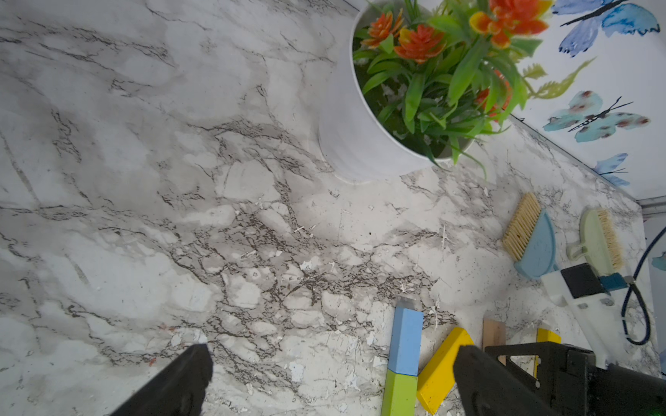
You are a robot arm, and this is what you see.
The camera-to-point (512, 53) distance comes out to 13.8 cm.
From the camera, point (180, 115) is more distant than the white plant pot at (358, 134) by 3.8 cm.
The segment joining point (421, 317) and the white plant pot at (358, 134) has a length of 20.5 cm.
